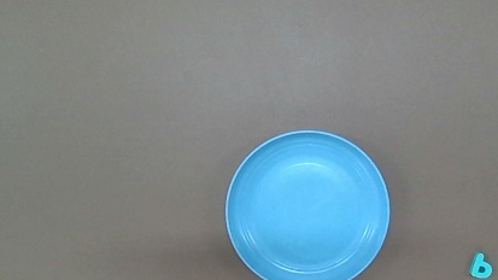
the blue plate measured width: 20 centimeters
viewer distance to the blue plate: 58 centimeters
